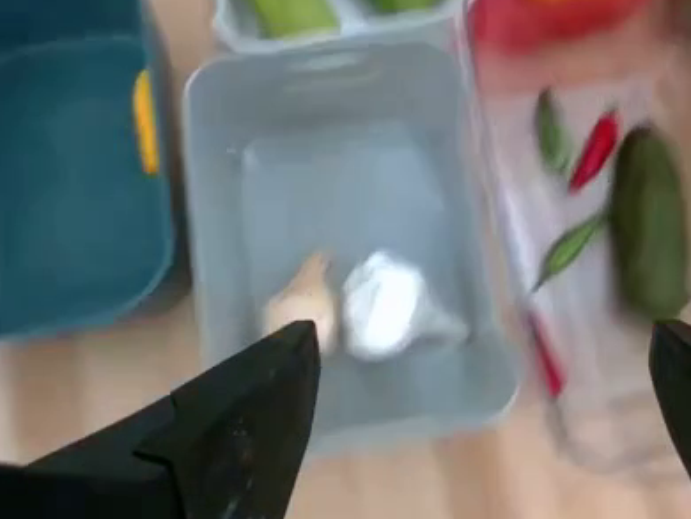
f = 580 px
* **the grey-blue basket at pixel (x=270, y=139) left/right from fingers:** left 110 mm
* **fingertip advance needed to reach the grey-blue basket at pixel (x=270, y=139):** 258 mm
